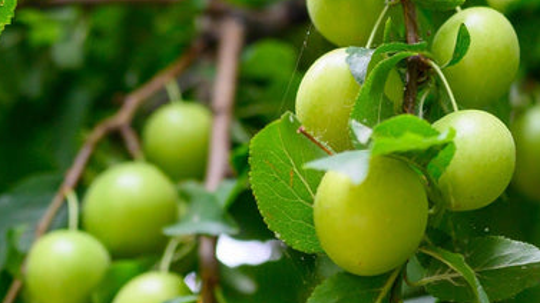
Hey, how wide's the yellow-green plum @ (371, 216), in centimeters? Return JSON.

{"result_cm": 2.9}

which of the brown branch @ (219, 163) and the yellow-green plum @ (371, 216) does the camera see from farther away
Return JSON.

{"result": "brown branch"}

